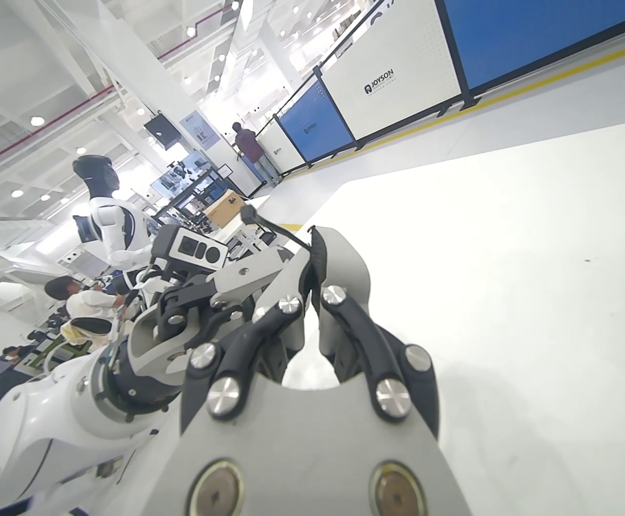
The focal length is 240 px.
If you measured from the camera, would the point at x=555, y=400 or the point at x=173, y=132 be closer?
the point at x=555, y=400

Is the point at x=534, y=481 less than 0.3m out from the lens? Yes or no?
yes

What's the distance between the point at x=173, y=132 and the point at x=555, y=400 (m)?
approx. 5.875m

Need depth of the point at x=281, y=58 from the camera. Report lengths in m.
approx. 4.512m

